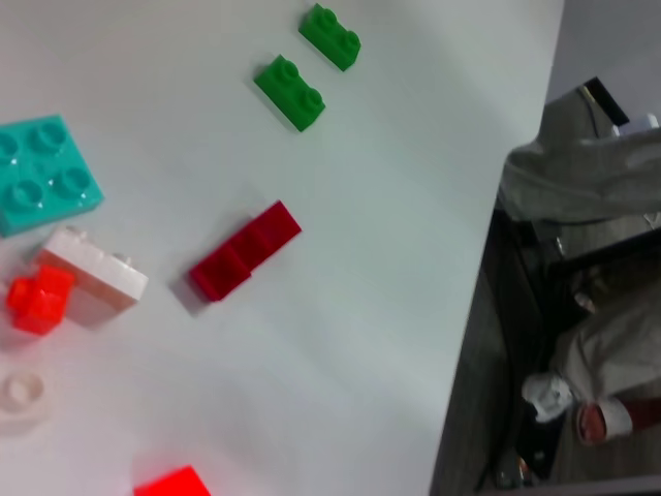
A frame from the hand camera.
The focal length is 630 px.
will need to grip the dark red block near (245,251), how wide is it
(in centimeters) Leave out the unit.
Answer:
1.5
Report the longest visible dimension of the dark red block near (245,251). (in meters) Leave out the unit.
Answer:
0.048
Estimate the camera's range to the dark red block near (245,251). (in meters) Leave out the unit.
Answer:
0.235
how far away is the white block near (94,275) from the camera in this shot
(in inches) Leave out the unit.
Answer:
7.5
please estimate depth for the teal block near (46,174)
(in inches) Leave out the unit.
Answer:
7.8
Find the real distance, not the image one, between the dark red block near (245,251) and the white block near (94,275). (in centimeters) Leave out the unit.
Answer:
6.0
